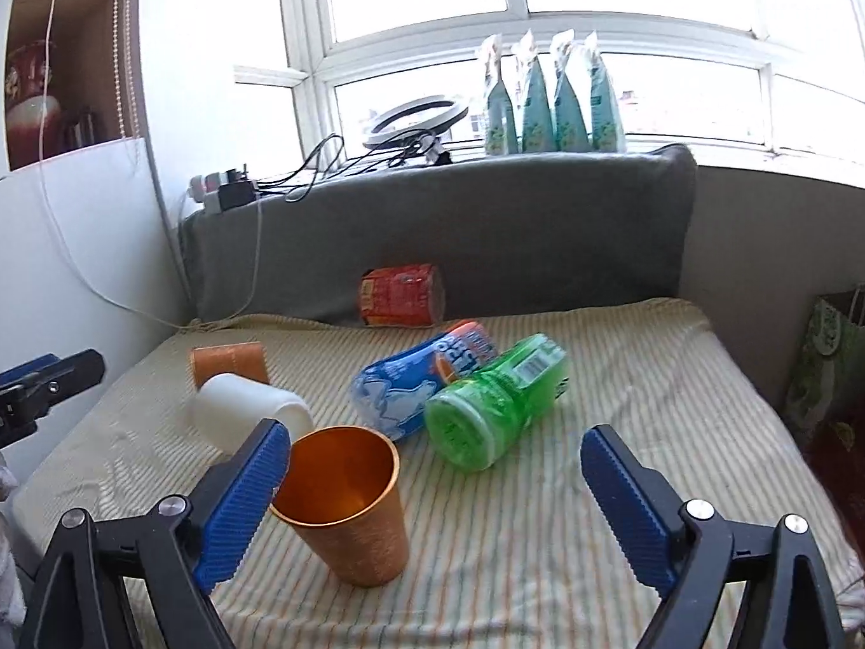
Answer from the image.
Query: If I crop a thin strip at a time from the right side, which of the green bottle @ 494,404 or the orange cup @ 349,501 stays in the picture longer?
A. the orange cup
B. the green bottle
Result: A. the orange cup
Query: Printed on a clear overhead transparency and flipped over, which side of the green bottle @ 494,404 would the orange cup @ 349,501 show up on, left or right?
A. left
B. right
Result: B. right
